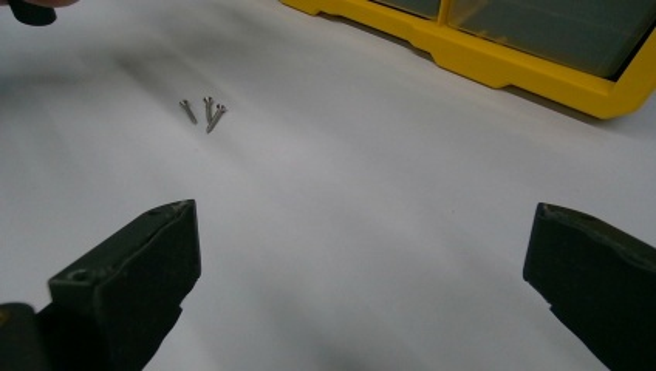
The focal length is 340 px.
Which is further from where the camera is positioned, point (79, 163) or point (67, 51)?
point (67, 51)

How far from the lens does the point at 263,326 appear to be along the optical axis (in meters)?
0.150

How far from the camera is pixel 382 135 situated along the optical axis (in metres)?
0.220

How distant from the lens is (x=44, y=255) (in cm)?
18.2

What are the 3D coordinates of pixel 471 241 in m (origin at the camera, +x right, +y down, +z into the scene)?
(0.071, 0.028, 0.167)

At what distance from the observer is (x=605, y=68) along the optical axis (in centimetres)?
20.1

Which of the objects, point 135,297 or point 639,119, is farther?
point 639,119

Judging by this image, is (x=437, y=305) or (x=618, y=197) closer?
(x=437, y=305)

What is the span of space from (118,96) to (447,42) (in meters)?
0.262

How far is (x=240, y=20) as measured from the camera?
34.0cm

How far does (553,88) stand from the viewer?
0.703 ft

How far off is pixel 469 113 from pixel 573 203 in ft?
0.275

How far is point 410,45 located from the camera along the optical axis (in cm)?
28.6

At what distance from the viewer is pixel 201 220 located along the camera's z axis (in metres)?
0.189

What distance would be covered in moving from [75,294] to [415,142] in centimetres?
19.1

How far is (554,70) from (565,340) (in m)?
0.163

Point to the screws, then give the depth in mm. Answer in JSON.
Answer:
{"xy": [209, 110], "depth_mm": 248}

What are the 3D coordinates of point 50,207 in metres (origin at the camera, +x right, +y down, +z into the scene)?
(-0.168, 0.014, 0.203)
